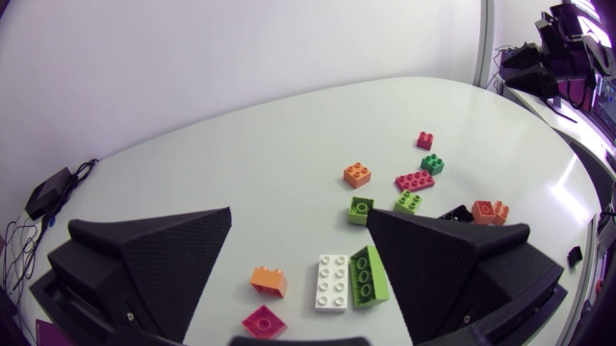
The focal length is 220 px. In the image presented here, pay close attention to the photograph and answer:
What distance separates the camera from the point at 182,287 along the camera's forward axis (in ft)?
0.197

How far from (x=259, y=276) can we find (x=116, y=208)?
35.4 cm

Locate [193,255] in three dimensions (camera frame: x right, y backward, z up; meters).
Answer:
(-0.039, -0.070, -0.038)

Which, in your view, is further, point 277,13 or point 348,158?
point 277,13

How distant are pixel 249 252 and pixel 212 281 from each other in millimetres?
63

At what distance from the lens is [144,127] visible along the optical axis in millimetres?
534

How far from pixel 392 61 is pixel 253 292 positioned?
0.867m

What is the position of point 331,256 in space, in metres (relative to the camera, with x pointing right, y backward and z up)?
(0.037, -0.221, -0.110)

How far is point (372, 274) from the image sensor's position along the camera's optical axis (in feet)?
0.622

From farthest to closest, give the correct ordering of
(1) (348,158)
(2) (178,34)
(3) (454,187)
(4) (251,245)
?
(2) (178,34) > (1) (348,158) > (3) (454,187) > (4) (251,245)

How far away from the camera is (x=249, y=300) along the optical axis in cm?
20.1

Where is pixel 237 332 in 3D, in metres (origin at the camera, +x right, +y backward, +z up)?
(-0.064, -0.168, -0.185)

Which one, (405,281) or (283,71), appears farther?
(283,71)

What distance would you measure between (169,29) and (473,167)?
76.5 centimetres

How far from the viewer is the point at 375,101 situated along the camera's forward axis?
1.923 ft

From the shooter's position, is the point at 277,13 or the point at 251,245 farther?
the point at 277,13

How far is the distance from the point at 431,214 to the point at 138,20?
0.751m

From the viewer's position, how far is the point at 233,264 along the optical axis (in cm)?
23.9

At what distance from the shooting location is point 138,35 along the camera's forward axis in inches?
15.33

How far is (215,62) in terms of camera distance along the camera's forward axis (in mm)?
531

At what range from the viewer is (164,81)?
49.4cm

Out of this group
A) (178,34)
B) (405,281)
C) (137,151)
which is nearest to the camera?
(405,281)

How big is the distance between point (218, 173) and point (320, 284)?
27.7 cm
